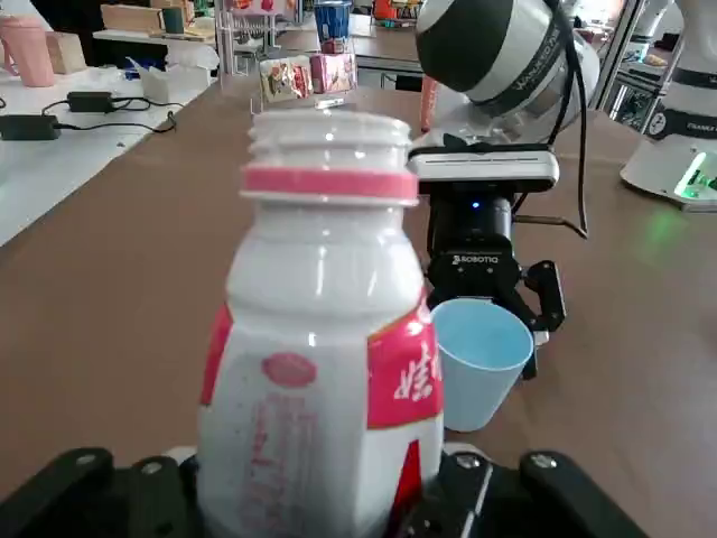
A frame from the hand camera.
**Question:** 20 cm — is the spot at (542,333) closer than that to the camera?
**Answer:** Nope.

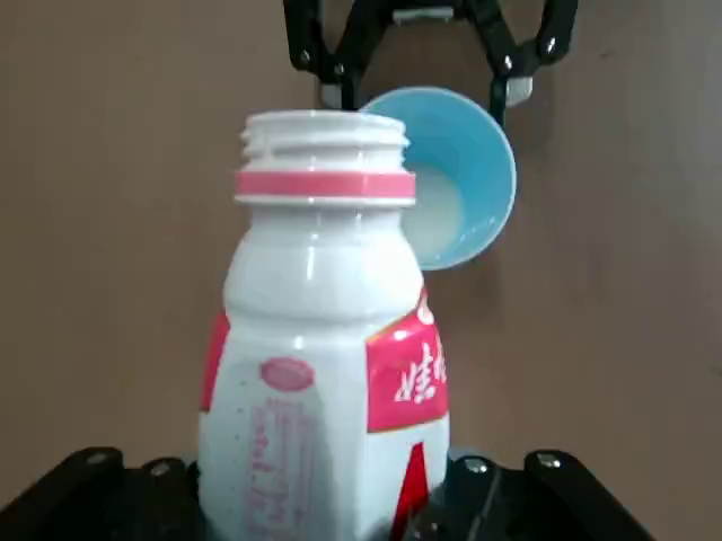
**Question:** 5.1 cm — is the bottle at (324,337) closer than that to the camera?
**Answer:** Nope.

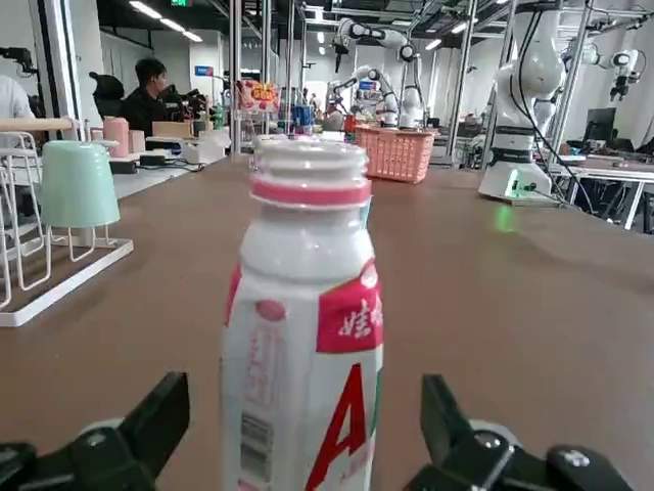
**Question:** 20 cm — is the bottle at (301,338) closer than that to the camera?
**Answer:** Yep.

